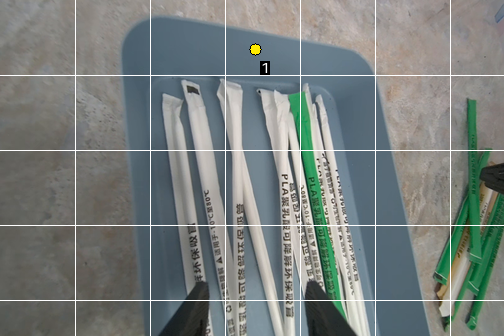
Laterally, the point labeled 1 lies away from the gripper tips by 3 mm left.
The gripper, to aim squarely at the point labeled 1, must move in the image up.
